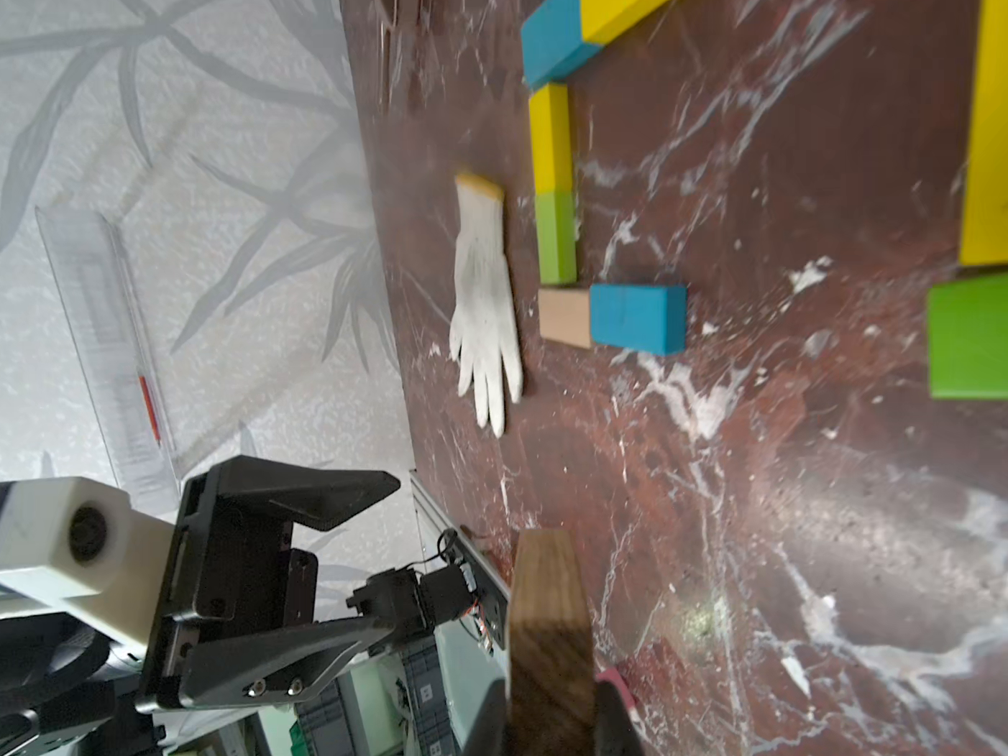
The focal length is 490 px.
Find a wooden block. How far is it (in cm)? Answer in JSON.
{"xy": [547, 616], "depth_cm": 8.3}
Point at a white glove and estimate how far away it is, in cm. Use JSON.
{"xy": [485, 350], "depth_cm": 44.1}
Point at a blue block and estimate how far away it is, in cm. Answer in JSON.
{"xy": [633, 314], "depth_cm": 24.2}
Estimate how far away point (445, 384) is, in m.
0.60
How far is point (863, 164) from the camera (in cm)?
15.4
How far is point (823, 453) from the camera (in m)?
0.19
